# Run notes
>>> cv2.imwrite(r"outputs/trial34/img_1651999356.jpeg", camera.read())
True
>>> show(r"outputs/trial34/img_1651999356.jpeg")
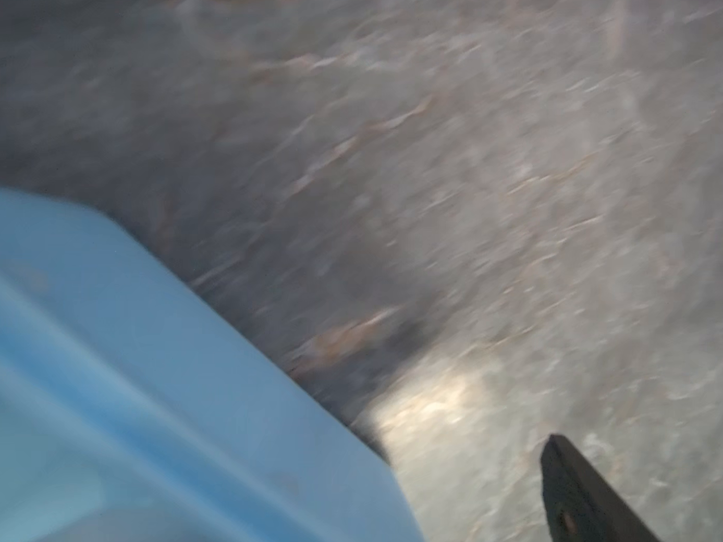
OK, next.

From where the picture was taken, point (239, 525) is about 2.7 in away.
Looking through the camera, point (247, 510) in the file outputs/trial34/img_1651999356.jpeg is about 2.9 in away.
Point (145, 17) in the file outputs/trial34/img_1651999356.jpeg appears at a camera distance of 4.0 in.
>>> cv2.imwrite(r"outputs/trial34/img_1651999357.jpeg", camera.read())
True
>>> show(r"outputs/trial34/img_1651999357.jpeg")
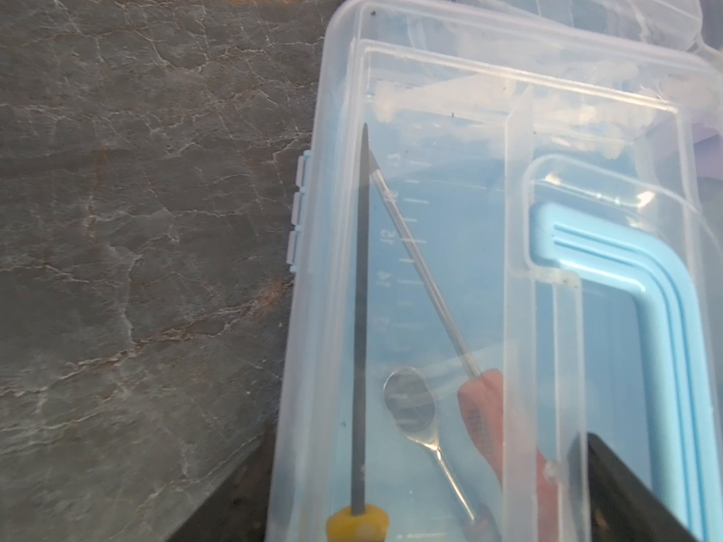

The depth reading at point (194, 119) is 8.0 in.
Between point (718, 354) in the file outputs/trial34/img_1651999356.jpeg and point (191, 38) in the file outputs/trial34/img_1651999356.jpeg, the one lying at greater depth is point (718, 354) in the file outputs/trial34/img_1651999356.jpeg.
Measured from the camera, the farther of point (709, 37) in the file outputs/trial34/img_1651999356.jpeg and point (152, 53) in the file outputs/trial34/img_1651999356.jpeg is point (709, 37) in the file outputs/trial34/img_1651999356.jpeg.
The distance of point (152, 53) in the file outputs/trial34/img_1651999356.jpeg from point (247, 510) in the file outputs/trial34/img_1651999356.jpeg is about 4.2 in.
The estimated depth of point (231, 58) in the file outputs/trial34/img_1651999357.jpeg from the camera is 8.4 in.
